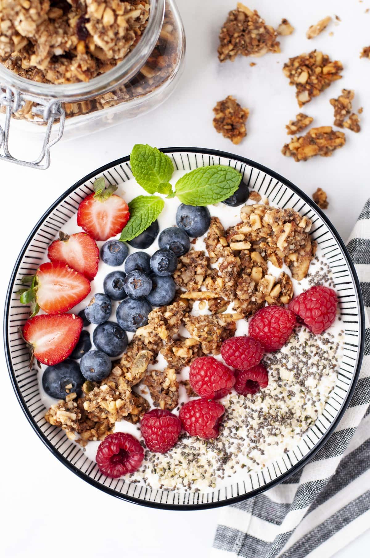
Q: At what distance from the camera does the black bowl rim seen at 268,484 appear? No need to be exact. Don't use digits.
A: three hundred sixty-seven millimetres
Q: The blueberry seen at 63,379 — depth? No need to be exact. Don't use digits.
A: three hundred seventy-nine millimetres
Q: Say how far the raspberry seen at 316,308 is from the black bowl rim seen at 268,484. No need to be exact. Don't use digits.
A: ninety-one millimetres
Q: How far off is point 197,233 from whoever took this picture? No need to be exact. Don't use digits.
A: three hundred seventy-seven millimetres
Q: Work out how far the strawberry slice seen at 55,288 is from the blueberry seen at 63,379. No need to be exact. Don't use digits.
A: forty-seven millimetres
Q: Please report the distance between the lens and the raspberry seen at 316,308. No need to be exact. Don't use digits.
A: three hundred fifty-nine millimetres
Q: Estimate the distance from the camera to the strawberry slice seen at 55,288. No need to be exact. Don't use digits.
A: three hundred seventy-six millimetres
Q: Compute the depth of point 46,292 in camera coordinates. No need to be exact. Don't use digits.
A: three hundred seventy-seven millimetres
